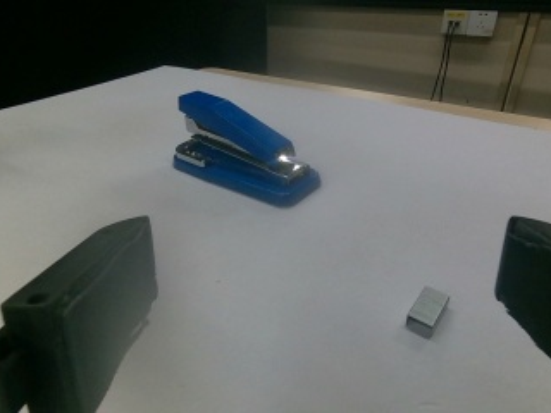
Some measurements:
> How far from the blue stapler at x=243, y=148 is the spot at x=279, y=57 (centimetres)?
About 154.1 centimetres.
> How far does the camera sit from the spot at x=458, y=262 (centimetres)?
I'd estimate 21.3 centimetres.
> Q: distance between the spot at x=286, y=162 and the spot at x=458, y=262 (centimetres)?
The distance is about 13.9 centimetres.
